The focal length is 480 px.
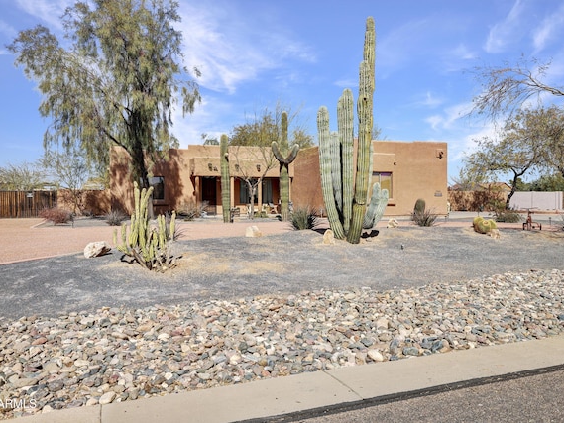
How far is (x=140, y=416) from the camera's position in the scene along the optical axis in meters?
3.58

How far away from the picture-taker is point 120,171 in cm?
3186

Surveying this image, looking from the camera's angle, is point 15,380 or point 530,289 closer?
point 15,380

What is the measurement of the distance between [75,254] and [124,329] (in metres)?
5.75

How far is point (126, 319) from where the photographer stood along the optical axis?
20.3 feet

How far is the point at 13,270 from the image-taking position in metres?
8.91

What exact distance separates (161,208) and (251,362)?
92.6ft

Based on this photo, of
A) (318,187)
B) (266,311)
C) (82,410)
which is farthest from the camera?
(318,187)

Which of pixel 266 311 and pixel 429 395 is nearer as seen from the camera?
pixel 429 395

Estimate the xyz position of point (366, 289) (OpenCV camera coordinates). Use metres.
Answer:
(1.44, 1.34, 8.20)

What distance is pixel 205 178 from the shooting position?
1338 inches

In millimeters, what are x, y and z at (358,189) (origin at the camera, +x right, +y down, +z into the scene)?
(1981, -565, 12470)

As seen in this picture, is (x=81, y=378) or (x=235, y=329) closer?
(x=81, y=378)

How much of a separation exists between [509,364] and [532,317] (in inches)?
89.4

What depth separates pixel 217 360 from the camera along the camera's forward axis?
4.81 m

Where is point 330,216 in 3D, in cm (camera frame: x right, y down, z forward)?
(133, 14, 1318)

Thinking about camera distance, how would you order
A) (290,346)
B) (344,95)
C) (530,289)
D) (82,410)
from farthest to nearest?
(344,95) > (530,289) > (290,346) > (82,410)

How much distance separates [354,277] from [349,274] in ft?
0.94

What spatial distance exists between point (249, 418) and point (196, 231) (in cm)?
1465

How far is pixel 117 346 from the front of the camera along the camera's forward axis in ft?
17.2

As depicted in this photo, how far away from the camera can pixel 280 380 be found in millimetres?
4289

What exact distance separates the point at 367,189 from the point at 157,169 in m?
21.8

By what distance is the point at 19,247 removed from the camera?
13.3 m
